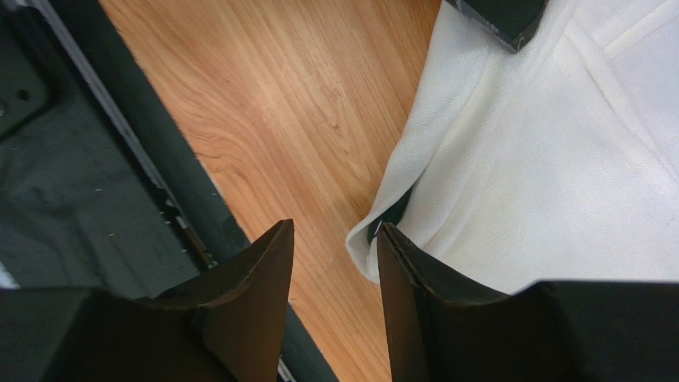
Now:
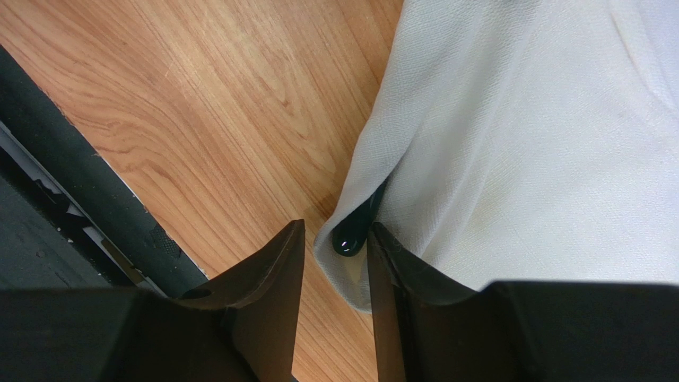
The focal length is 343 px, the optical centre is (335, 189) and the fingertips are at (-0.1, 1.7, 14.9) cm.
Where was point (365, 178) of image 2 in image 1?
[395, 185]
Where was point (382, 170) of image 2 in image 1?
[409, 178]
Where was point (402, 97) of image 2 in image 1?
[425, 124]
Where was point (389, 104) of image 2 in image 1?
[414, 129]
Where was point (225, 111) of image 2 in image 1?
[291, 131]
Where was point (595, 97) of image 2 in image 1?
[580, 130]
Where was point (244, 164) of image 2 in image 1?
[302, 171]
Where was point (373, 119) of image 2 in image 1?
[403, 140]
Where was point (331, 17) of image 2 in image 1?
[373, 67]
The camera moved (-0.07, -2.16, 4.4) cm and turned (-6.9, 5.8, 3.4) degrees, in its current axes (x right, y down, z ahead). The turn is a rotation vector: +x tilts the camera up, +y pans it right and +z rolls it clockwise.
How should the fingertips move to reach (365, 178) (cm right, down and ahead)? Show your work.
Match in image 1: (395, 185)
Lens distortion: small
With the camera's turn undone = (395, 185) rotated by (6.9, -5.8, -3.4) degrees = (359, 141)
Disparity in y = 141 − 178 = -37 px
Pixels from centre = 141 − 189 = -48 px
Depth = (focal length × move down − pixels from centre × move ahead) / disparity = (343 × (-2.16) − (-48) × 4.4) / (-37) = (-740.88 − (-211.2)) / (-37) = -529.68 / (-37) = 14.3 cm
Right of the camera = (x − centre x) × depth / focal length = (365 − 335) × 14.3 / 343 = 1.3 cm
Down from the camera = (y − centre y) × depth / focal length = (178 − 189) × 14.3 / 343 = -0.5 cm
Offset = (right, down, depth) − fingertips = (1.3, -0.5, 14.3) − (-0.1, 1.7, 14.9) = (1.4, -2.2, -0.6) cm
Would closing now pinch that exact spot? no
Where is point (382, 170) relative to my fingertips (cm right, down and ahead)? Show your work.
Match in image 1: (409, 178)
Lens distortion: small
With the camera's turn undone = (409, 178) rotated by (6.9, -5.8, -3.4) degrees = (372, 133)
Disparity in y = 133 − 170 = -37 px
Pixels from centre = 133 − 189 = -56 px
Depth = (focal length × move down − pixels from centre × move ahead) / disparity = (343 × (-2.16) − (-56) × 4.4) / (-37) = (-740.88 − (-246.4)) / (-37) = -494.48 / (-37) = 13.4 cm
Right of the camera = (x − centre x) × depth / focal length = (382 − 335) × 13.4 / 343 = 1.8 cm
Down from the camera = (y − centre y) × depth / focal length = (170 − 189) × 13.4 / 343 = -0.7 cm
Offset = (right, down, depth) − fingertips = (1.8, -0.7, 13.4) − (-0.1, 1.7, 14.9) = (1.9, -2.4, -1.5) cm
Would closing now pinch that exact spot? no
